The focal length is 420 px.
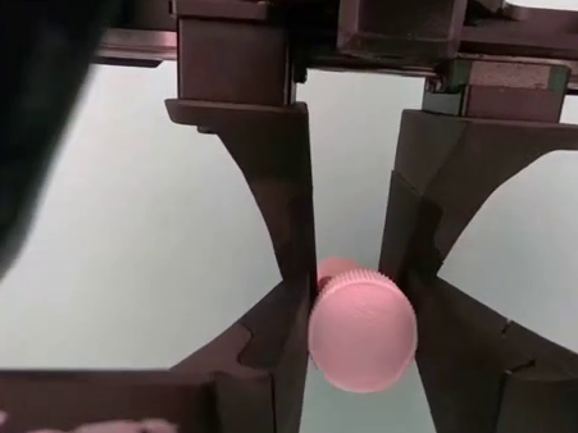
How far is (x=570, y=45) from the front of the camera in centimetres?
8.2

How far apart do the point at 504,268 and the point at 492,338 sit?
103mm

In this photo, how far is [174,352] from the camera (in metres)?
0.16

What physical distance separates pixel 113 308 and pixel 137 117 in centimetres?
10.8

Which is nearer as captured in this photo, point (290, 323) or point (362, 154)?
point (290, 323)

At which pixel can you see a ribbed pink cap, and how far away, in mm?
[362, 333], 92 mm

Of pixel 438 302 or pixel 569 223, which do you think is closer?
pixel 438 302

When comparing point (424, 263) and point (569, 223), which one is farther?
point (569, 223)

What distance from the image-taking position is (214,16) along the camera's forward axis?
0.259 ft

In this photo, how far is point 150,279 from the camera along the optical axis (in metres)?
0.18

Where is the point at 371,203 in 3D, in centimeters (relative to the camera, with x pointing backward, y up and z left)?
(-17.8, 0.6, -3.6)

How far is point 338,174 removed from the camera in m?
0.19

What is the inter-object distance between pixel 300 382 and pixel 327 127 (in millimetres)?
144

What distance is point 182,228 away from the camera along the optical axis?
0.19m

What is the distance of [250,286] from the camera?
0.17 m

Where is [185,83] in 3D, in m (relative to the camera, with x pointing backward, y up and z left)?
(-0.083, 0.026, 0.020)

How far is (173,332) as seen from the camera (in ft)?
0.53

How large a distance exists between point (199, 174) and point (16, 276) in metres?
0.09
